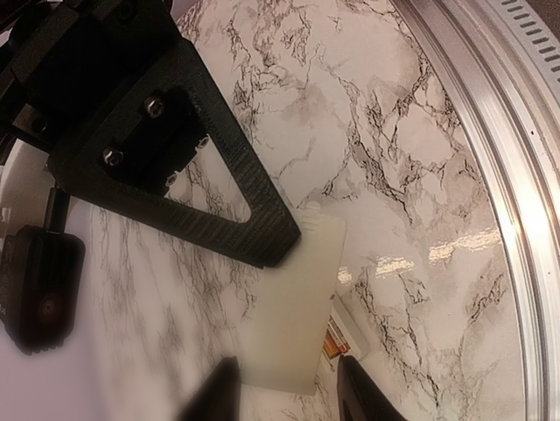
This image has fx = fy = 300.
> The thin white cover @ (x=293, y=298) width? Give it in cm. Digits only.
2.2
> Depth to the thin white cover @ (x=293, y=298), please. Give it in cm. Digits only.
8.9
